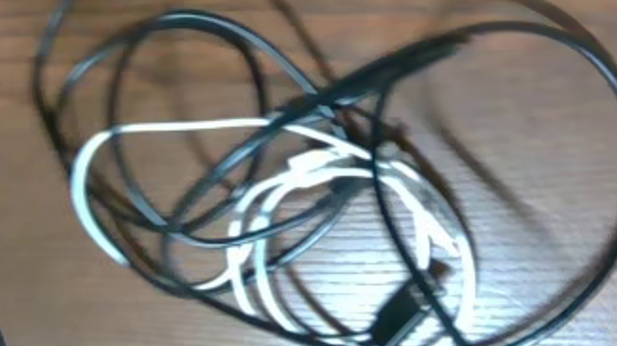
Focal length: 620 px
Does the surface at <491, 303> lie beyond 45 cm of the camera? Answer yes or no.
no

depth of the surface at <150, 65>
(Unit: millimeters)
300 mm, roughly.

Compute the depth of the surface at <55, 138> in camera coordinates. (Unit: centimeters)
That's 32.5 cm.

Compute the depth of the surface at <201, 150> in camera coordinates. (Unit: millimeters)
I'd say 298 mm.

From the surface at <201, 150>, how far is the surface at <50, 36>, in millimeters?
Close to 105 mm.

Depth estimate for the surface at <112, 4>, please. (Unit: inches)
11.9 in.

